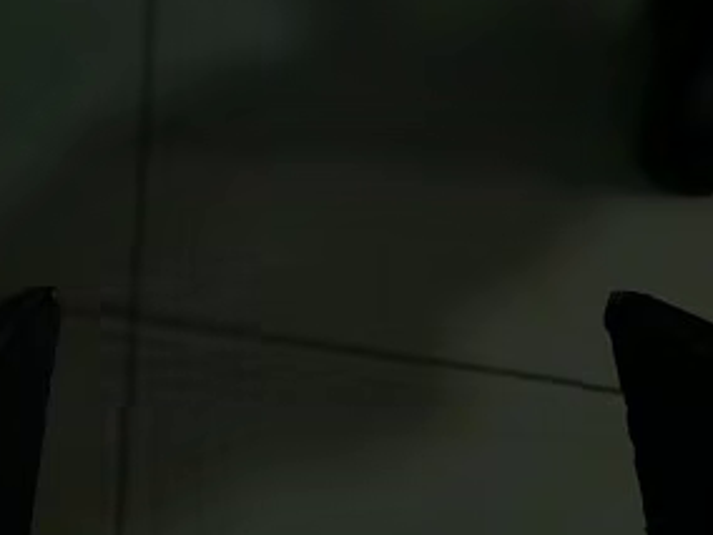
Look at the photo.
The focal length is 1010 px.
Would pixel (500,385) be more than 100 centimetres from the camera in this shot?
(A) Yes
(B) No
(B) No
Please tell me the depth of pixel (588,31) as seen from the camera.
(A) 98.4 centimetres
(B) 204.5 centimetres
(C) 47.3 centimetres
(C) 47.3 centimetres
How far is pixel (146,89) from where the picture was taken?
(A) 49.1 centimetres
(B) 27.2 centimetres
(A) 49.1 centimetres
Pixel (146,89) and pixel (500,385): distance?
(A) 51.5 centimetres
(B) 24.0 centimetres
(C) 75.6 centimetres
(D) 35.1 centimetres
(B) 24.0 centimetres
Let me know the depth of pixel (249,337).
(A) 155.7 centimetres
(B) 91.0 centimetres
(C) 53.2 centimetres
(C) 53.2 centimetres
